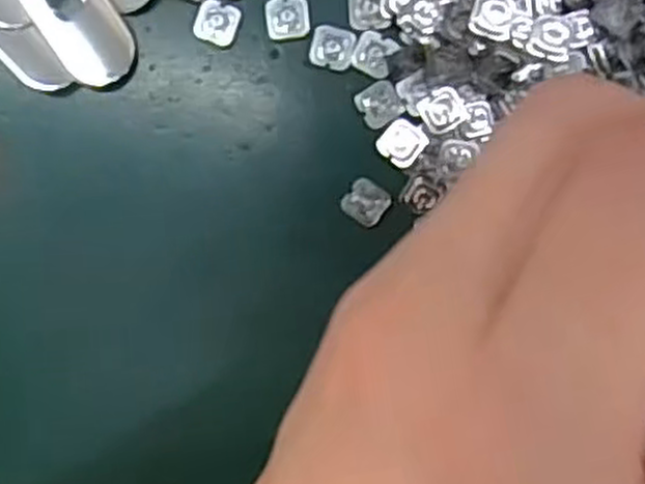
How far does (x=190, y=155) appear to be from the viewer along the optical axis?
20.7 cm

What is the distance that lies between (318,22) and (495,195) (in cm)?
10.3

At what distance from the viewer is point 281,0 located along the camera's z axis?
0.20m

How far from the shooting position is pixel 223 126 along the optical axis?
20.6 centimetres

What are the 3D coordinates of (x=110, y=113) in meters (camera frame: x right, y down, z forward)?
(-0.054, -0.033, 0.203)

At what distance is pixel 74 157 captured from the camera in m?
0.20

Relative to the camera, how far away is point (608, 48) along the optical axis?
0.654ft

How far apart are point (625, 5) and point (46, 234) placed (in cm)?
15.4

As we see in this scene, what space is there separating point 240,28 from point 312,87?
2.3 cm

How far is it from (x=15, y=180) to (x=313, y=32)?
0.280 feet

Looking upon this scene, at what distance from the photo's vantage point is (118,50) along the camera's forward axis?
201 millimetres

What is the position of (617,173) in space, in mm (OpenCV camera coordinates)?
(37, -9, 106)

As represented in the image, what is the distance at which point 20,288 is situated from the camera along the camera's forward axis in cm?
20.7

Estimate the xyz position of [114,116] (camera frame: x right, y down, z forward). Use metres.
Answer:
(-0.053, -0.032, 0.204)

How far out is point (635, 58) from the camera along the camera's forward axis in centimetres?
19.9

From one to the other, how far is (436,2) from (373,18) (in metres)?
0.01

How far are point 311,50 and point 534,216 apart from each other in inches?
4.22

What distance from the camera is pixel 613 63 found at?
199mm
